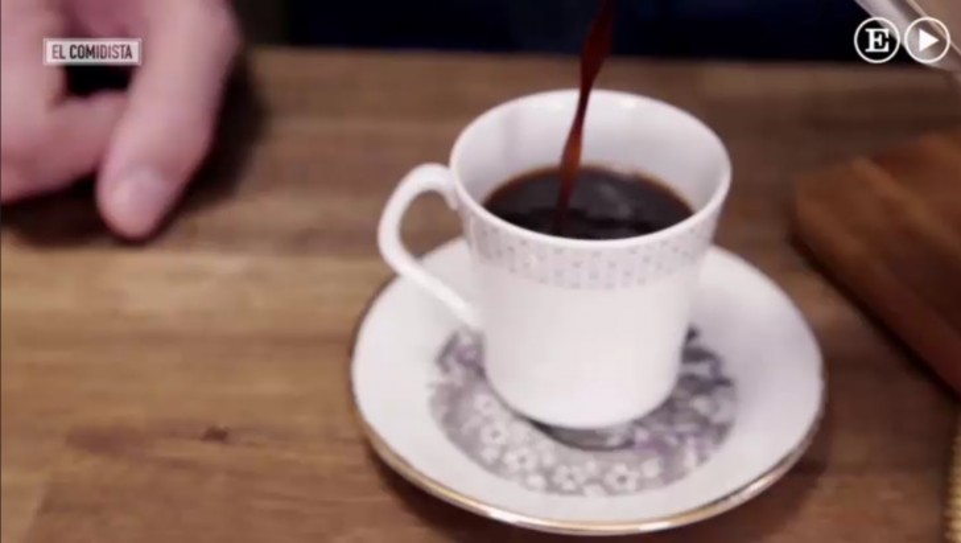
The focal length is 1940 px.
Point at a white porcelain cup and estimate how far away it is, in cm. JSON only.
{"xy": [573, 286], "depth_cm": 51.4}
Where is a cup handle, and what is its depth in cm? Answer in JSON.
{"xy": [400, 251], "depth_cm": 55.5}
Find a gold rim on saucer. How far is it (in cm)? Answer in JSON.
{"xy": [582, 527], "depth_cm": 50.4}
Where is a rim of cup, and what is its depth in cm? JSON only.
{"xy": [592, 243], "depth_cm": 50.1}
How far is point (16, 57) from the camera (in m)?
0.625
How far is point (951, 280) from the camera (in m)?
0.579
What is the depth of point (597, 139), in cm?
56.2
